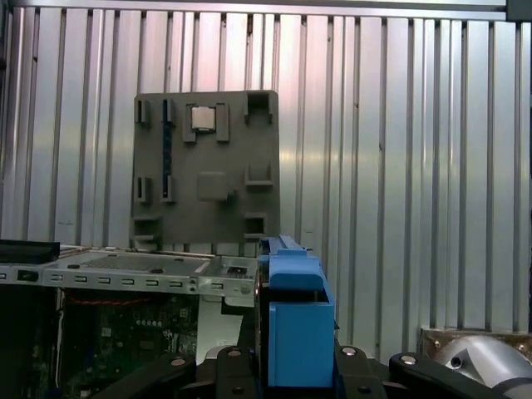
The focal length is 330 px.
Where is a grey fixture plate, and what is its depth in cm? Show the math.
Pixel: (208, 165)
Edges: (205, 92), (205, 252)
Span in the image = 252 − 92 = 160 px
Physical span ≈ 23.0 cm
Distance from the camera = focal length × physical span / span in the image = 330 × 23.0 / 160 = 47.4 cm
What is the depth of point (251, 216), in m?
0.435
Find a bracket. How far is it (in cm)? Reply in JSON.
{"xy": [296, 324], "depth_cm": 10.9}
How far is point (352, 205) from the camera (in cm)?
48.1
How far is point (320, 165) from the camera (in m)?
0.481
